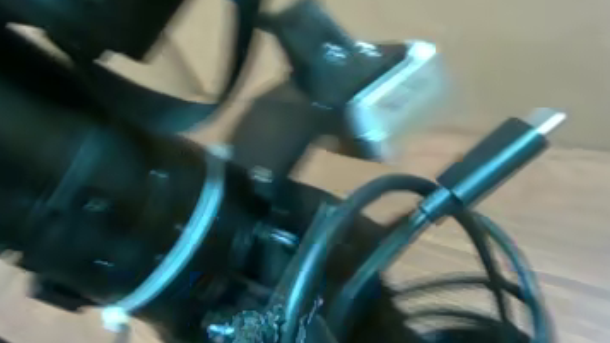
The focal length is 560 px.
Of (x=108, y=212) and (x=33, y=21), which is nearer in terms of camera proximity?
(x=33, y=21)

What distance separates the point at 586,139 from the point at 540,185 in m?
0.07

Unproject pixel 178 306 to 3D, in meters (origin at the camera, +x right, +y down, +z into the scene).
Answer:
(-0.036, 0.038, 0.159)

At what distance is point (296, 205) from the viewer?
172 millimetres

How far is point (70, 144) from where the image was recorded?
0.460 ft

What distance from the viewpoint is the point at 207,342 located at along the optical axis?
0.545ft

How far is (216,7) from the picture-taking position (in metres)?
0.79

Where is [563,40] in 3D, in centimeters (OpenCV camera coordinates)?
(24.2, -12.4, 51.8)

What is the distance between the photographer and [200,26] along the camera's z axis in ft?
2.81

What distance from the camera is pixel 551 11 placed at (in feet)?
1.66

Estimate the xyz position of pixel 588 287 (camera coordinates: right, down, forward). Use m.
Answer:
(0.249, 0.102, 0.496)

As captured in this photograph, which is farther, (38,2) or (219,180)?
(219,180)

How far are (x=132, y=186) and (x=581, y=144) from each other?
56.8 centimetres

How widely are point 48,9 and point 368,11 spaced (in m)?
0.55

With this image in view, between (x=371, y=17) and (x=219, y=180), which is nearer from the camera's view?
(x=219, y=180)

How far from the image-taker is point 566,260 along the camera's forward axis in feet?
1.72

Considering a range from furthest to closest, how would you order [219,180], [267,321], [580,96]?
1. [580,96]
2. [219,180]
3. [267,321]

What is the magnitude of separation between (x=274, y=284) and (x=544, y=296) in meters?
0.42

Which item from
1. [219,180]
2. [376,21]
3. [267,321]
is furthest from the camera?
[376,21]

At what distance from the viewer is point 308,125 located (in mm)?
187

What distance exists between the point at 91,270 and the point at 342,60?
0.10 metres

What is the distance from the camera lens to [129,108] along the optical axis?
0.520 feet

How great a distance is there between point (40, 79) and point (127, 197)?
0.124 feet
